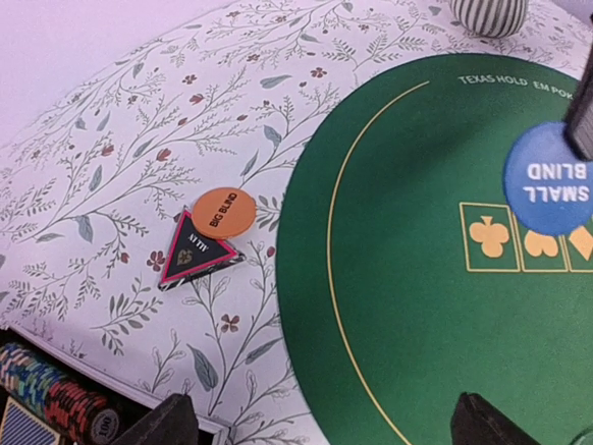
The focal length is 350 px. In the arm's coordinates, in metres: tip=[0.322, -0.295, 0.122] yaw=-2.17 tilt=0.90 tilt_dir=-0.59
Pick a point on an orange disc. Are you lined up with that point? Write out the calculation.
Orange disc: at (225, 211)
Spot straight below the gripper: (329, 406)
Error right in the picture: about -0.075 m
Error up in the picture: about 0.134 m
Picture right, in the arm's axes = (cos(yaw), sin(yaw)) = (cos(-2.17), sin(-2.17)) = (-0.564, -0.826)
Picture up, in the arm's axes = (-sin(yaw), cos(yaw)) = (0.826, -0.564)
Move = error right * picture right + error up * picture up = -0.075 * (-0.564, -0.826) + 0.134 * (0.826, -0.564) = (0.153, -0.014) m
New position = tip + move = (0.322, -0.295) + (0.153, -0.014) = (0.475, -0.309) m
Distance to move = sqrt(0.153^2 + (-0.014)^2) = 0.154 m
Lined up (within 0.02 m)? 0.154 >= 0.02, so no
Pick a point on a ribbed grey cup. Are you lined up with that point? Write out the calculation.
Ribbed grey cup: at (485, 17)
Spot straight below the gripper: (329, 406)
Error right in the picture: about 0.189 m
Error up in the picture: about 0.379 m
Picture right, in the arm's axes = (cos(yaw), sin(yaw)) = (cos(-2.17), sin(-2.17)) = (-0.564, -0.826)
Picture up, in the arm's axes = (-sin(yaw), cos(yaw)) = (0.826, -0.564)
Move = error right * picture right + error up * picture up = 0.189 * (-0.564, -0.826) + 0.379 * (0.826, -0.564) = (0.206, -0.370) m
New position = tip + move = (0.322, -0.295) + (0.206, -0.370) = (0.528, -0.665) m
Distance to move = sqrt(0.206^2 + (-0.370)^2) = 0.423 m
Lined up (within 0.02 m)? 0.423 >= 0.02, so no
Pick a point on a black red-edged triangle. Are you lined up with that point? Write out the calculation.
Black red-edged triangle: at (196, 255)
Spot straight below the gripper: (329, 406)
Error right in the picture: about -0.093 m
Error up in the picture: about 0.099 m
Picture right, in the arm's axes = (cos(yaw), sin(yaw)) = (cos(-2.17), sin(-2.17)) = (-0.564, -0.826)
Picture up, in the arm's axes = (-sin(yaw), cos(yaw)) = (0.826, -0.564)
Move = error right * picture right + error up * picture up = -0.093 * (-0.564, -0.826) + 0.099 * (0.826, -0.564) = (0.134, 0.021) m
New position = tip + move = (0.322, -0.295) + (0.134, 0.021) = (0.456, -0.274) m
Distance to move = sqrt(0.134^2 + 0.021^2) = 0.136 m
Lined up (within 0.02 m)? 0.136 >= 0.02, so no
